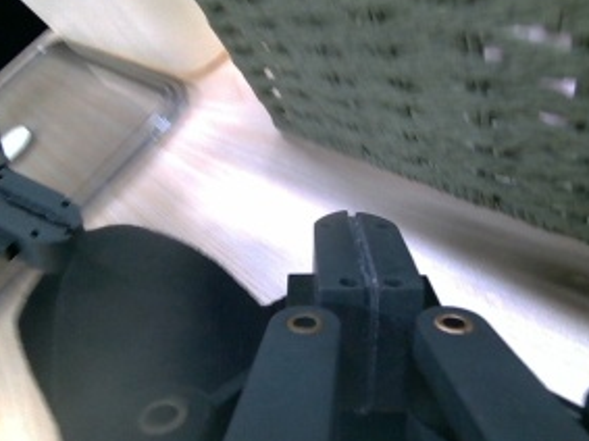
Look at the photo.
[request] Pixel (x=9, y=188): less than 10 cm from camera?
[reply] No
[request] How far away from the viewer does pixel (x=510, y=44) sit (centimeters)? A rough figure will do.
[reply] 9 cm
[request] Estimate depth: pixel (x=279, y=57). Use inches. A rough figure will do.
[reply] 7 in
